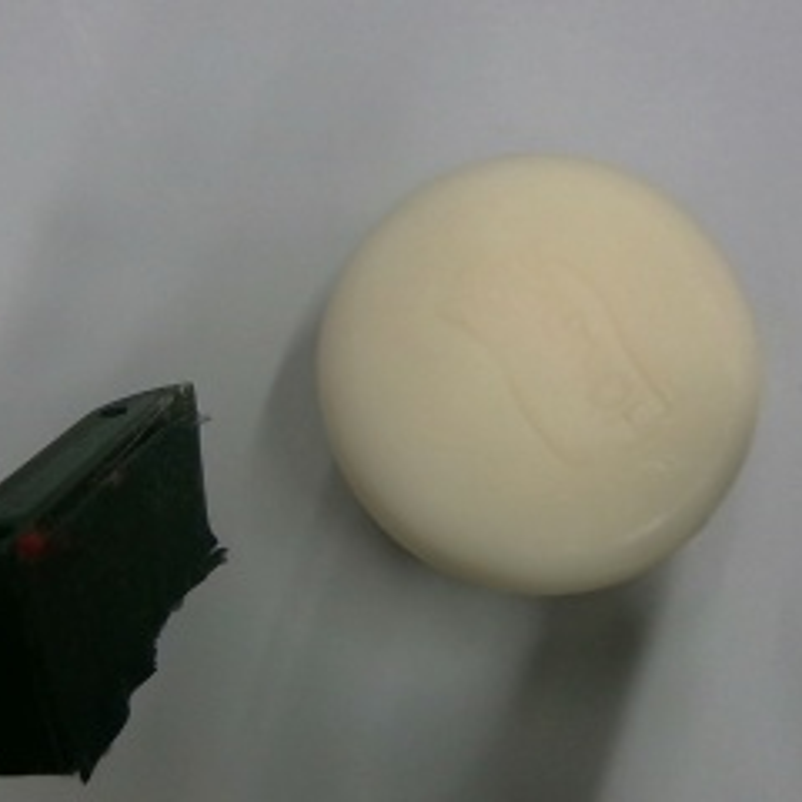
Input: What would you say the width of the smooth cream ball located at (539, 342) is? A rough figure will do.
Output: Around 6 cm.
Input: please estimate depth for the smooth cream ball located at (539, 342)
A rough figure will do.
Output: Around 10 cm.
